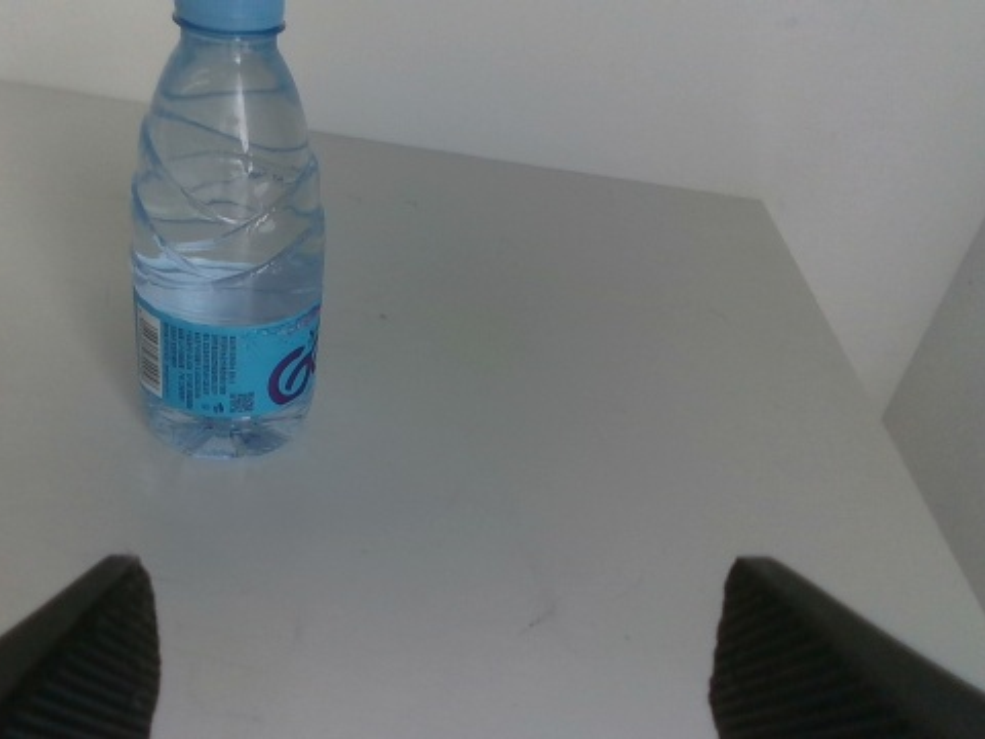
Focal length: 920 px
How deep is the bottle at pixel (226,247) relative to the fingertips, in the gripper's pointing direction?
I'd say 191 millimetres.
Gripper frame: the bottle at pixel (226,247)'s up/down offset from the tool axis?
That's 7 millimetres up, gripper frame.
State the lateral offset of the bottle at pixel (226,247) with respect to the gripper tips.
60 millimetres to the left, approximately.
